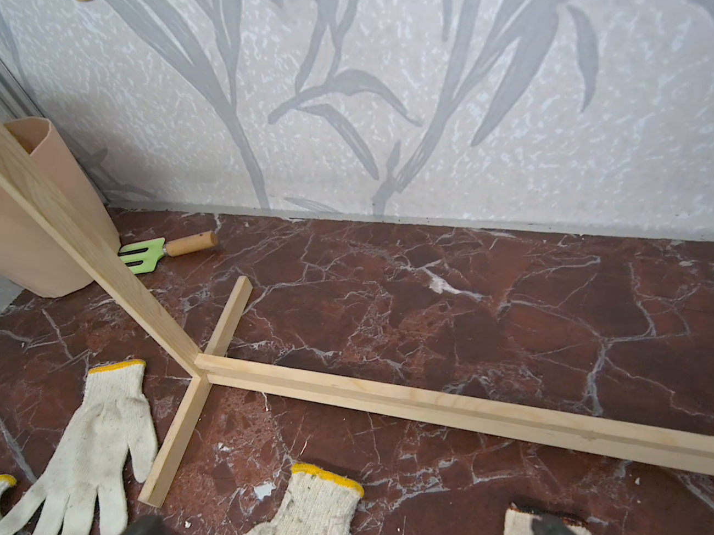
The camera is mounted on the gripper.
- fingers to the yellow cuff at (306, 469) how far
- 27.0 centimetres away.
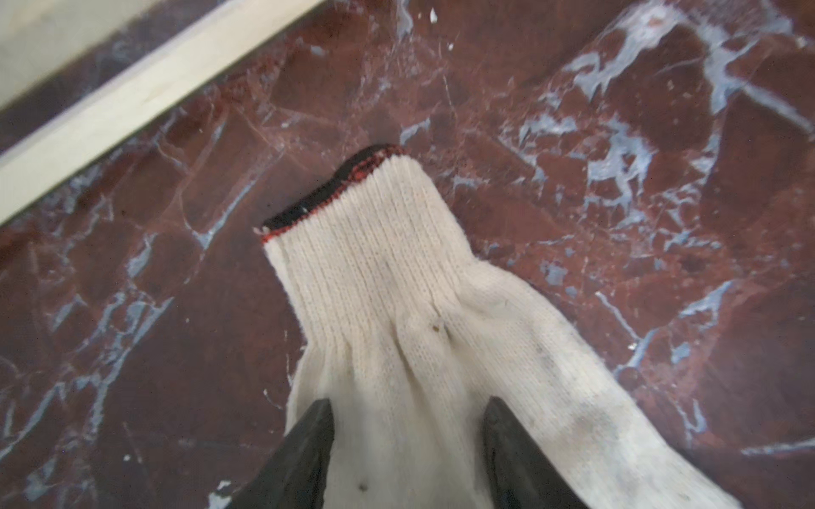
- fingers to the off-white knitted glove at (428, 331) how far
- 2.7 centimetres away.
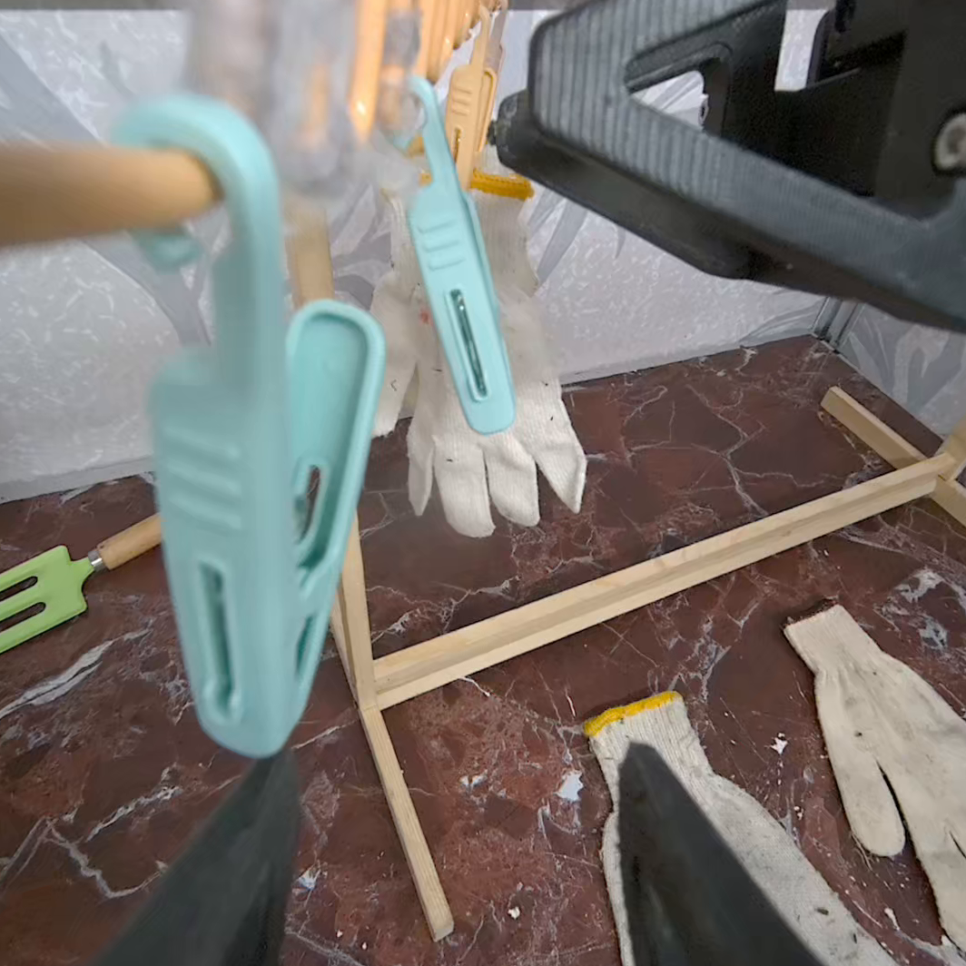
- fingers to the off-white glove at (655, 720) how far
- 38.7 centimetres away.
